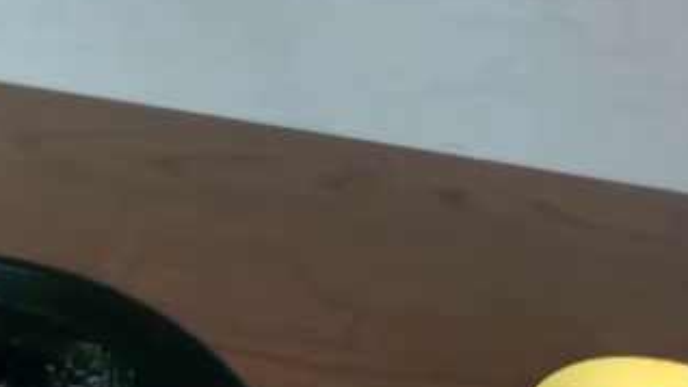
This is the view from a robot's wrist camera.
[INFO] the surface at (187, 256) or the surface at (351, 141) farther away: The surface at (351, 141).
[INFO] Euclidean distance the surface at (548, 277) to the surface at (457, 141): 182 millimetres.
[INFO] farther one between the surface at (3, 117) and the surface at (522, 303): The surface at (3, 117).
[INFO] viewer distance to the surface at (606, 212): 585 millimetres.
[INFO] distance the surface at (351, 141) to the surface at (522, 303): 231 millimetres.
